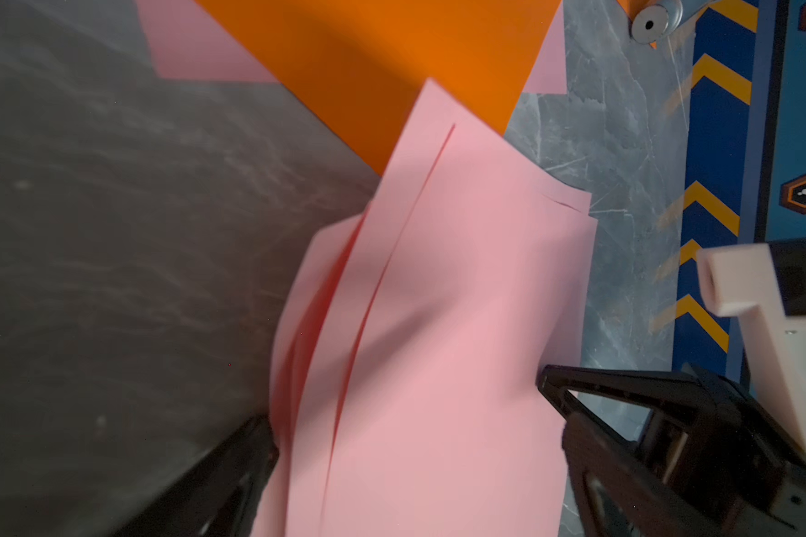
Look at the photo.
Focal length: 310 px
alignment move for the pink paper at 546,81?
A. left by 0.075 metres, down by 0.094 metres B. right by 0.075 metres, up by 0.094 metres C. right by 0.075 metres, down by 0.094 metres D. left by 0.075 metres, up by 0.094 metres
B.
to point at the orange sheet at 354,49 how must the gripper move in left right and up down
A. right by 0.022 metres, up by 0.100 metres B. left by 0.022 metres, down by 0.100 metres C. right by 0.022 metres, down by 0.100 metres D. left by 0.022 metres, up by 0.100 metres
D.
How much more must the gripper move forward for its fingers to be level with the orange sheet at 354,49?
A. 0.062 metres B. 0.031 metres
A.
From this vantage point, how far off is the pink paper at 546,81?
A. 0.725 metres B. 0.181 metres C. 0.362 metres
B.
